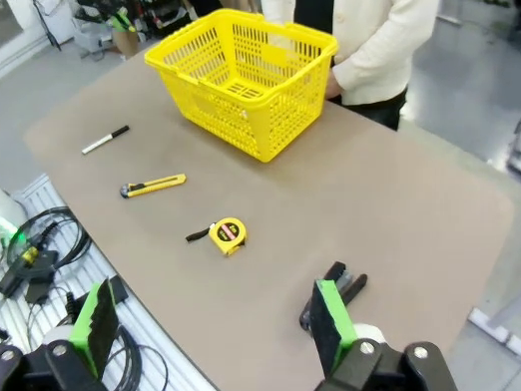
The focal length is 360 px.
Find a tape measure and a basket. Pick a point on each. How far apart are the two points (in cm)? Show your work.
Tape measure: pixel (227, 232), depth ~ 61.8 cm
Basket: pixel (243, 75), depth ~ 91.6 cm
Offset in the image plane ~ 36.5 cm
Depth offset = 91.6 - 61.8 = 29.8 cm
Straight-line distance = sqrt(offset in the image plane**2 + depth offset**2) = sqrt(36.5**2 + 29.8**2) = 47.1 cm
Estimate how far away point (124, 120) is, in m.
0.945
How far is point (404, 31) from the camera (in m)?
0.613
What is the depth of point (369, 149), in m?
0.684
